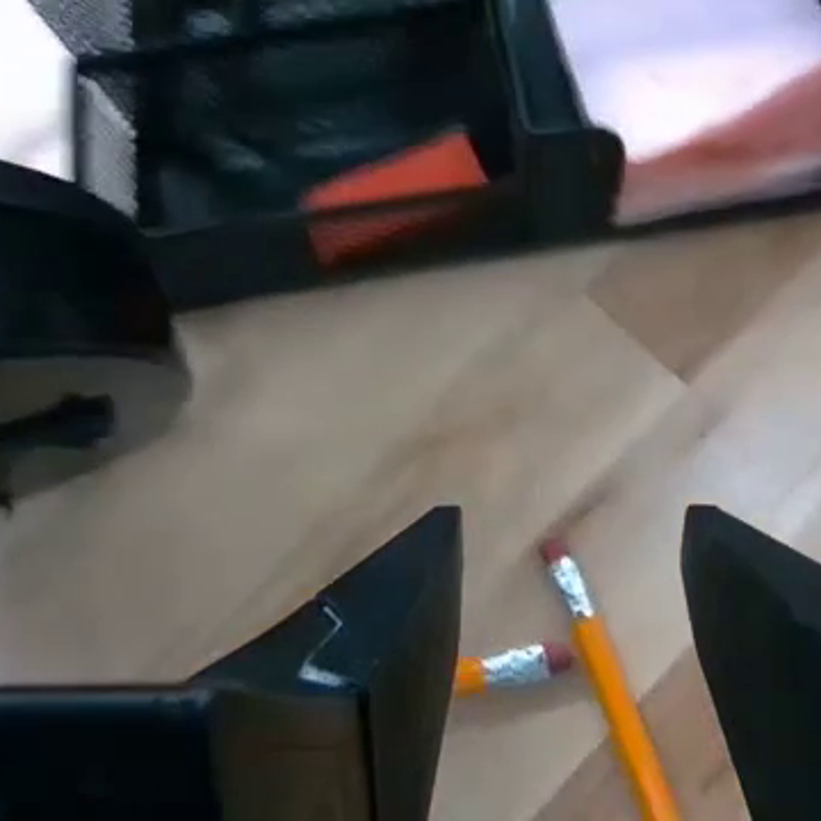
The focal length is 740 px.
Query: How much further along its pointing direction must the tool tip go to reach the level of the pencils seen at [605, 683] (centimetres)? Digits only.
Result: 4.3
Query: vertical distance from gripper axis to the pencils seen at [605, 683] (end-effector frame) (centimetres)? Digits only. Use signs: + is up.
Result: -6.1
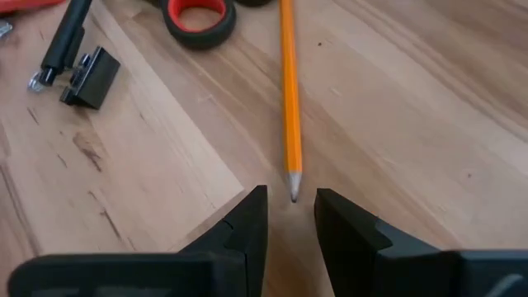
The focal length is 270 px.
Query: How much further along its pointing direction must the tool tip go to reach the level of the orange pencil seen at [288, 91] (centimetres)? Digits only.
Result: 3.6
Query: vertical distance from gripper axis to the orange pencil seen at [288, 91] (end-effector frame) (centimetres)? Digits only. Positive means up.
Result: 3.6
